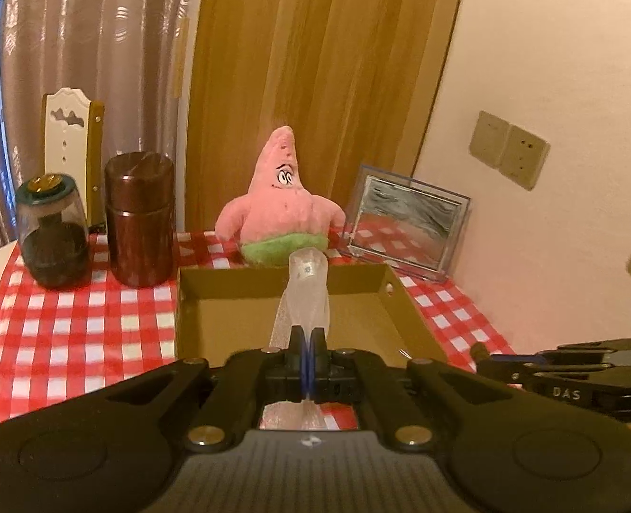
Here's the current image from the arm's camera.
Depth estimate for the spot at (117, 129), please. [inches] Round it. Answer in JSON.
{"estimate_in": 43}

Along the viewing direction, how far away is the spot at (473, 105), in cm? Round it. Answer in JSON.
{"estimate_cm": 56}

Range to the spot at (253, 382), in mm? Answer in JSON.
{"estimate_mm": 83}

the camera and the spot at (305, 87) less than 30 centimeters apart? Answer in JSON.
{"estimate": false}

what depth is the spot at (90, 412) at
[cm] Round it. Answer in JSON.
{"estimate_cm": 6}

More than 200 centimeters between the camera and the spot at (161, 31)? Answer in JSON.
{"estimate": false}

